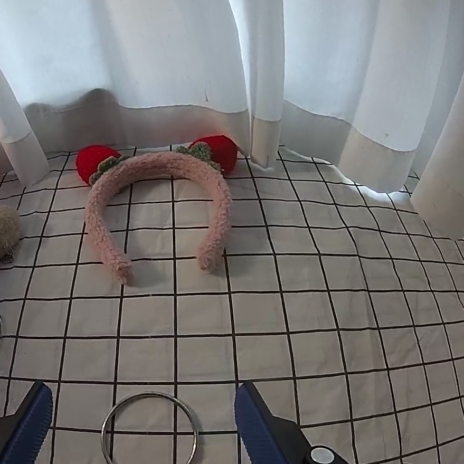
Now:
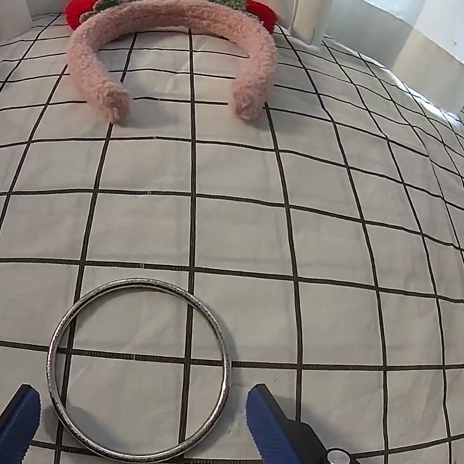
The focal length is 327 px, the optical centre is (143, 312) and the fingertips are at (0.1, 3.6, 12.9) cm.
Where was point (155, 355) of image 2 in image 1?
[158, 431]
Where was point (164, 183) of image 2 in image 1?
[158, 330]
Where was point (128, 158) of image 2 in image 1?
[135, 312]
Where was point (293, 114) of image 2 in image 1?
[244, 256]
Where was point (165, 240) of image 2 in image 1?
[160, 367]
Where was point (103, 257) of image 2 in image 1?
[126, 379]
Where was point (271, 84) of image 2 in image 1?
[228, 233]
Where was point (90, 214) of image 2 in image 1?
[116, 353]
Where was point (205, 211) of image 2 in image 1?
[182, 347]
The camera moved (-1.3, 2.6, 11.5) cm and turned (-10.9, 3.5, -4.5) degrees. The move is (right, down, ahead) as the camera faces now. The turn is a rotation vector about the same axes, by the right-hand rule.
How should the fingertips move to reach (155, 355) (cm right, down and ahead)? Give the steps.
Match in image 1: (158, 431)
Lens distortion: small
Corrected for the turn = (158, 431) rotated by (10.9, -3.5, 4.5) degrees = (131, 364)
Shift in x = 131 - 155 = -24 px
Pixels from centre = 131 - 143 = -12 px
Depth = (focal length * move right - pixels from centre * move ahead) / shift = (327 * (-1.3) - (-12) * 11.5) / (-24) = (-425.1 - (-138)) / (-24) = -287.1 / (-24) = 12.0 cm
Right of the camera = (x - centre x) * depth / focal length = (155 - 143) * 12.0 / 327 = 0.4 cm
Down from the camera = (y - centre y) * depth / focal length = (355 - 312) * 12.0 / 327 = 1.6 cm
From the fingertips = (right, down, depth) - fingertips = (0.4, 1.6, 12.0) - (0.1, 3.6, 12.9) = (0.3, -2.0, -0.9) cm
Would the fingertips close on that exact spot? no
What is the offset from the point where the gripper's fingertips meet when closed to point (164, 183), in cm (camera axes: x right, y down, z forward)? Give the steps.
Match in image 1: (158, 330)
Lens distortion: too large to triangulate
Depth by eye ~ 14.7 cm
Right of the camera ~ 1.0 cm
Down from the camera ~ -6.1 cm
From the fingertips = (right, down, depth) - fingertips = (1.0, -6.1, 14.7) - (0.1, 3.6, 12.9) = (0.9, -9.7, 1.8) cm
Would the fingertips close on that exact spot? no
